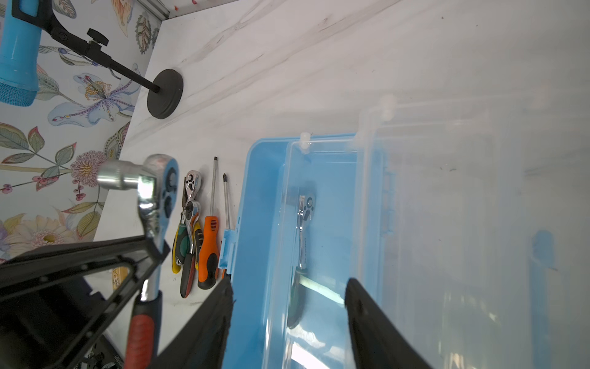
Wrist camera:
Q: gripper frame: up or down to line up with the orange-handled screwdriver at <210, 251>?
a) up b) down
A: b
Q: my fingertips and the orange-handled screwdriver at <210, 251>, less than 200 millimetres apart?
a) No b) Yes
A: a
